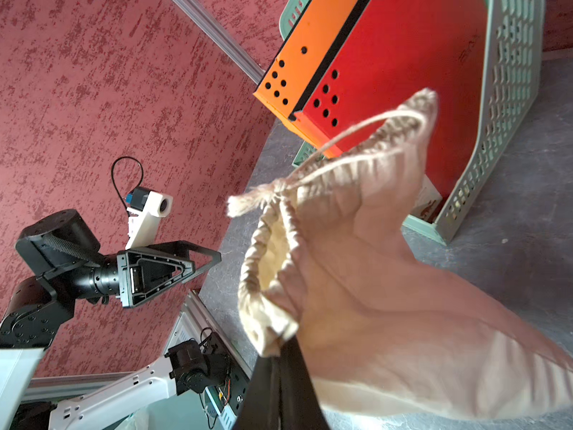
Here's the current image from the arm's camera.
What's the camera's distance to pixel x=180, y=260? (in millimeters) Digits only.
300
Does the camera see pixel x=125, y=79 at a greater distance than pixel x=32, y=261? Answer yes or no.
yes
Let me know the depth of pixel x=245, y=48. (in millimeters) Digits only.
737
Let me check the distance from pixel x=180, y=260 to pixel x=81, y=48. (in millimeters) Digits only.
569
